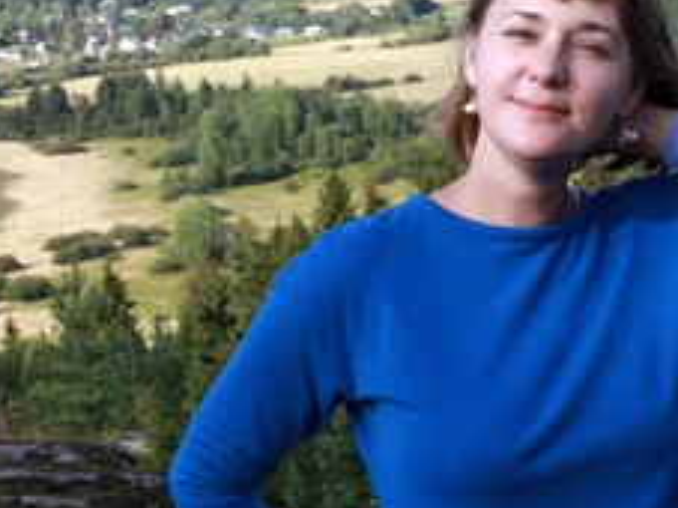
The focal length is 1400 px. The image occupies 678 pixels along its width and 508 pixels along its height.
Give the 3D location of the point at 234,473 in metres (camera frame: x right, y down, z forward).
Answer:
(-0.15, 0.32, 2.05)

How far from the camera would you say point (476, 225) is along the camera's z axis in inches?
77.5

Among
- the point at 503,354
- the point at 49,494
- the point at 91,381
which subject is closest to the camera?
the point at 503,354

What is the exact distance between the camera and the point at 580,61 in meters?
2.04

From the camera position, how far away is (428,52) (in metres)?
2.43

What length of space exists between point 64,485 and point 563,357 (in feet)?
36.1

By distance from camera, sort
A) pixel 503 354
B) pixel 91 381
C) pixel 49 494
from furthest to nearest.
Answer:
pixel 91 381, pixel 49 494, pixel 503 354

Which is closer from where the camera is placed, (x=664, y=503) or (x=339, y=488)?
(x=664, y=503)

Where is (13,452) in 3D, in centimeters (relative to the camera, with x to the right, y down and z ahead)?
(-313, 191, 1347)

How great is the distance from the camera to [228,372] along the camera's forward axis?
79.2 inches

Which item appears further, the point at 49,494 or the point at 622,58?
the point at 49,494

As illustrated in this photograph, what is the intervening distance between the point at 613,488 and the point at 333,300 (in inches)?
18.4

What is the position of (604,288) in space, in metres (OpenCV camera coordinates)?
(0.38, 0.05, 1.99)

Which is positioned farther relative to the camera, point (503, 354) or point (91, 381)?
point (91, 381)

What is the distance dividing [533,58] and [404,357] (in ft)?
1.57

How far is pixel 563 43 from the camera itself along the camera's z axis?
2.03 metres

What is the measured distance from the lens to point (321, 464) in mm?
14988

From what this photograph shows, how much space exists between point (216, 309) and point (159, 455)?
75.0ft

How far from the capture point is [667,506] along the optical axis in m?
2.00

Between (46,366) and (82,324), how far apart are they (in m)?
2.61

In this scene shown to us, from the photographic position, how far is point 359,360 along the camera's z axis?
197cm

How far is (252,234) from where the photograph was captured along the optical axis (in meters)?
41.2

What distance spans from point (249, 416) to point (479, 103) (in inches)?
22.5
